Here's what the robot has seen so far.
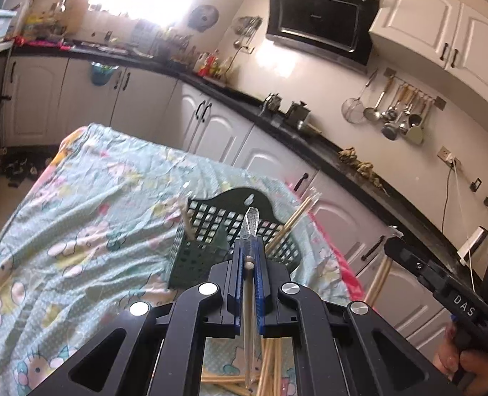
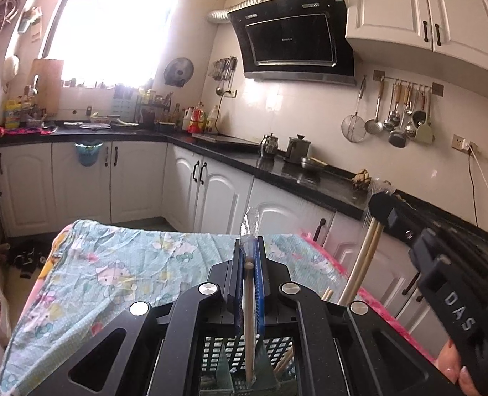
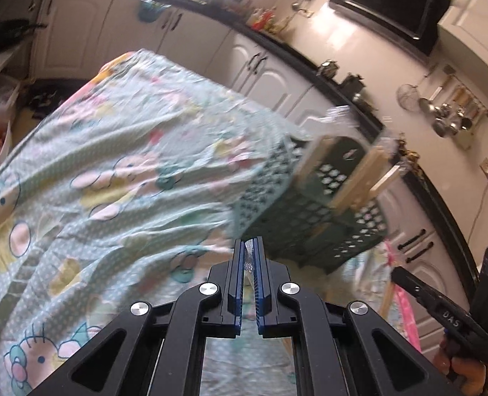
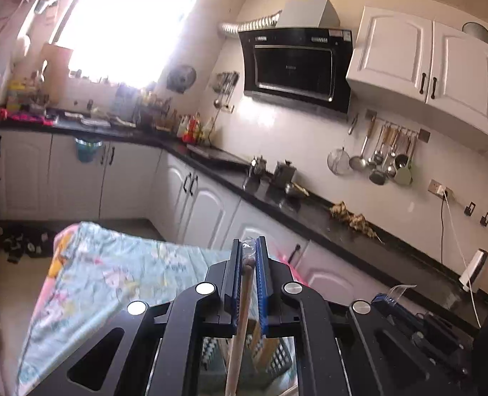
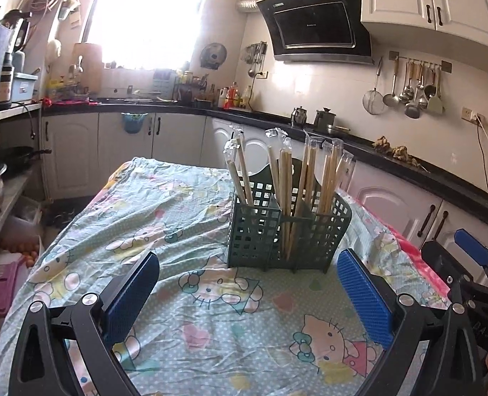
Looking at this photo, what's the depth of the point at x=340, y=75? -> 125.8 centimeters
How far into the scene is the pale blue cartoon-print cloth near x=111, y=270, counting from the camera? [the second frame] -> 39.4 centimeters
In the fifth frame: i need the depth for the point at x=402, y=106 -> 97.9 centimeters
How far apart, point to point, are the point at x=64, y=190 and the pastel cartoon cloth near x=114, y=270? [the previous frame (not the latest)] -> 104.0 centimeters
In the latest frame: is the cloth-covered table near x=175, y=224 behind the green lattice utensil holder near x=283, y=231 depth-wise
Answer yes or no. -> yes
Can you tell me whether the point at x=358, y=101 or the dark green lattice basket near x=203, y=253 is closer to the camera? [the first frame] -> the dark green lattice basket near x=203, y=253
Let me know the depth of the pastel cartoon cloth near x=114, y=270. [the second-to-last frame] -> 46.6 centimeters
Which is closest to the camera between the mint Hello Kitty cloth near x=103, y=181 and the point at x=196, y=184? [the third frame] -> the mint Hello Kitty cloth near x=103, y=181
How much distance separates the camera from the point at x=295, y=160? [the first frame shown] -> 88.2 centimeters
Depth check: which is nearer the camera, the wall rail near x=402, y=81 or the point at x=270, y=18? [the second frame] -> the wall rail near x=402, y=81
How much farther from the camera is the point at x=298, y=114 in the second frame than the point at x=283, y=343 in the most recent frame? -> 114.6 centimeters
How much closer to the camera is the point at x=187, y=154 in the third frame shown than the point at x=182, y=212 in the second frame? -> 111.6 centimeters
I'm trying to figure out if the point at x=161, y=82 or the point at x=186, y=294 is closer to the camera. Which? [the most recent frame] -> the point at x=186, y=294
